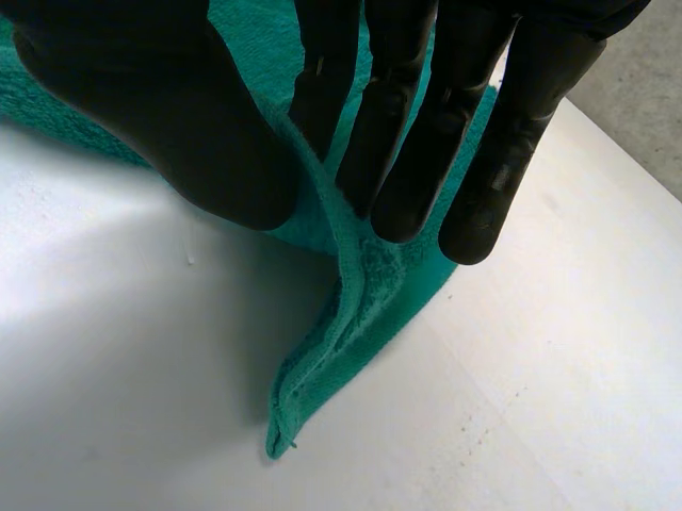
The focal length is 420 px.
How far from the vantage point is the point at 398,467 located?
0.13 metres

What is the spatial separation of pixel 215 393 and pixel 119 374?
1.05 inches

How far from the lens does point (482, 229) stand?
0.377 feet

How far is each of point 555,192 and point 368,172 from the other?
25.4 cm

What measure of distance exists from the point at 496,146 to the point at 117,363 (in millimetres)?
120

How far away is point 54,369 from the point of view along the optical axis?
109mm

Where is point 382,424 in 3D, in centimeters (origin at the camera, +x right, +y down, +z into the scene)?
(1.5, 5.7, 13.9)

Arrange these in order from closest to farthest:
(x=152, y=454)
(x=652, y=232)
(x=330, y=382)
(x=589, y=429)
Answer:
(x=152, y=454)
(x=330, y=382)
(x=589, y=429)
(x=652, y=232)

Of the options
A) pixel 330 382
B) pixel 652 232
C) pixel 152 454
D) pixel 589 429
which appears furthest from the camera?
pixel 652 232

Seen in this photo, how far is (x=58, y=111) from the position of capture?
14.6 cm

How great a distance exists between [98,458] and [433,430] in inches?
4.06

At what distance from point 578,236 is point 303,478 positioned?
0.27 m

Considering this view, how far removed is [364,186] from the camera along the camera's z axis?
14.0cm

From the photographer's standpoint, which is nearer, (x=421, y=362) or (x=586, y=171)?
(x=421, y=362)

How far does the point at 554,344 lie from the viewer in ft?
0.69

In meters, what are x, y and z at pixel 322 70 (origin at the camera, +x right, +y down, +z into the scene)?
(-0.005, -0.062, 0.142)

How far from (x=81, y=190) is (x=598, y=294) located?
0.28 m

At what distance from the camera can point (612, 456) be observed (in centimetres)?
18.2

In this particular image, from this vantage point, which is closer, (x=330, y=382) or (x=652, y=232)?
(x=330, y=382)

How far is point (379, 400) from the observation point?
0.14m

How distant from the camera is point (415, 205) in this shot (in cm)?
12.3

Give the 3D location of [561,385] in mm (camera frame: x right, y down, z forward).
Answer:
(104, 62, 194)

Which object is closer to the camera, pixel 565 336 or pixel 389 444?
pixel 389 444
